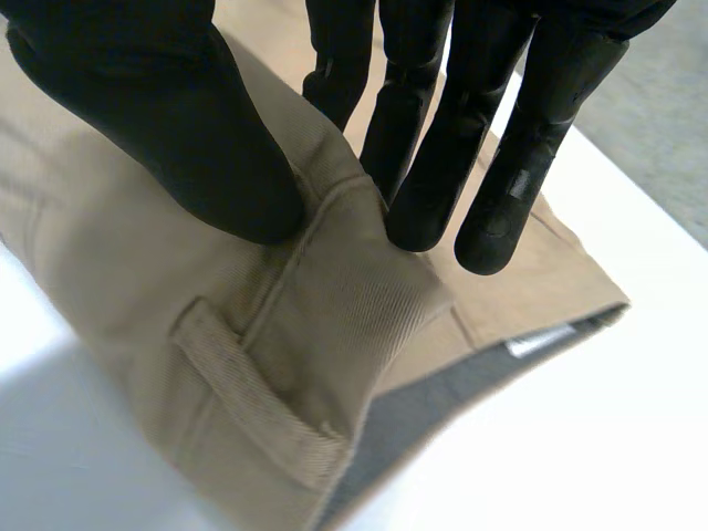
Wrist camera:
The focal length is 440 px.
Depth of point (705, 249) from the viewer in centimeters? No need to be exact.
61 centimeters

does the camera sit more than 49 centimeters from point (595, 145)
Yes

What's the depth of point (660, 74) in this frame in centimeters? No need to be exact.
56 centimeters

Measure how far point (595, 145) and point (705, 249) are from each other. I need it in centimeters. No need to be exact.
21 centimeters

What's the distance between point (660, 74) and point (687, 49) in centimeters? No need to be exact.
4 centimeters

